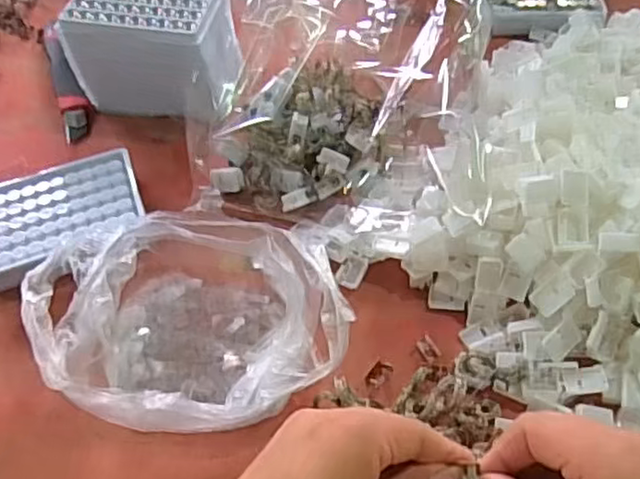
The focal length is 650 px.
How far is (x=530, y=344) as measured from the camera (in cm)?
45.1

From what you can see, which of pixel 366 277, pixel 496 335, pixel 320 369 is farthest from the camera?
pixel 366 277

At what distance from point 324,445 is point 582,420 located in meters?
0.11

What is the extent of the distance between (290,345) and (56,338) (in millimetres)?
149

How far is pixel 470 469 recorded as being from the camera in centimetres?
30.5

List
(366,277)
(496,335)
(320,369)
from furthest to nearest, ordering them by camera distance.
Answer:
1. (366,277)
2. (496,335)
3. (320,369)

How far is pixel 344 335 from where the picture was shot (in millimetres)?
427

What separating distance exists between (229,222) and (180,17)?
0.20 m

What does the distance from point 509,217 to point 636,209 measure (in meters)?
0.09

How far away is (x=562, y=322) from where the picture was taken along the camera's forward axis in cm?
45.2

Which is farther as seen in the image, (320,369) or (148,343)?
(148,343)

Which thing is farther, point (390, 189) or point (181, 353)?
point (390, 189)

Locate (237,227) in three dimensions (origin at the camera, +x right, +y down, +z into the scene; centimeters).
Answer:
(-6.1, -0.9, 49.2)

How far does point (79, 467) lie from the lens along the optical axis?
1.419ft

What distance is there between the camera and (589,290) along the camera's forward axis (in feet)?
1.42

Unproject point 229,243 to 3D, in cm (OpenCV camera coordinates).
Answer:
(-6.7, 0.3, 49.3)

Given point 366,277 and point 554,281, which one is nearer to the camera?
point 554,281

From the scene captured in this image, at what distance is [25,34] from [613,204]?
617 mm

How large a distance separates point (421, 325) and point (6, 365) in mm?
301

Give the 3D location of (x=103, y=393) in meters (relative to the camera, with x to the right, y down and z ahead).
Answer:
(-0.135, 0.097, 0.420)

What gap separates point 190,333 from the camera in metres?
0.49

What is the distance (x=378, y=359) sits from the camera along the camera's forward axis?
467 mm

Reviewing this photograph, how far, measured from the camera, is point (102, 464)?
1.420 ft
